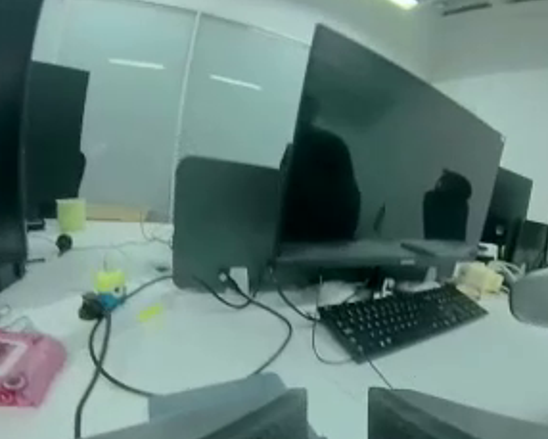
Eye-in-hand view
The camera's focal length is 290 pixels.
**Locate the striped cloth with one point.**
No striped cloth in view, so I can't say.

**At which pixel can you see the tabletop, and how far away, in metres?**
(207, 340), 0.4 metres

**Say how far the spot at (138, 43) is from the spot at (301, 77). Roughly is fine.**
1.7 metres

